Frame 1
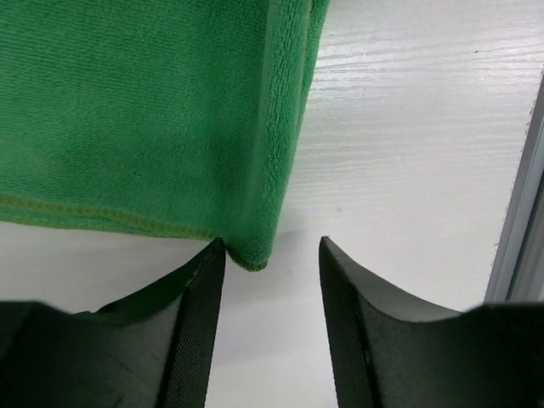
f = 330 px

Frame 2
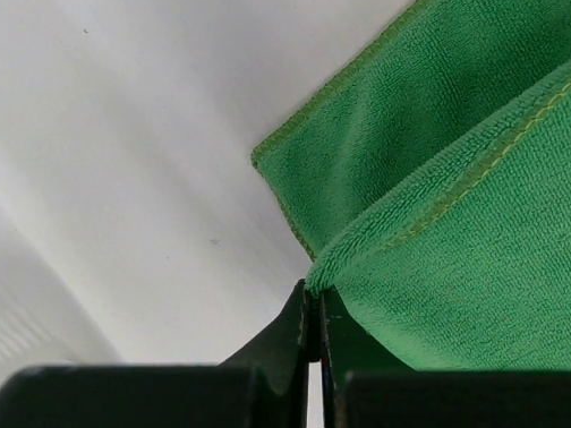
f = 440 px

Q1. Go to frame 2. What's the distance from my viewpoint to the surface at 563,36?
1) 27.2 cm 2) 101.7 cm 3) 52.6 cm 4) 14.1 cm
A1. 4)

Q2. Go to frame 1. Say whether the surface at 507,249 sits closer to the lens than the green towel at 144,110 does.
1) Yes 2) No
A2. 2)

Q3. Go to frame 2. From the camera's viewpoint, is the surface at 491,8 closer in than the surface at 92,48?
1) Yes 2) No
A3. 1)

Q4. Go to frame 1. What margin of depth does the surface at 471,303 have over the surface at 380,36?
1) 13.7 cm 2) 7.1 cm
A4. 2)

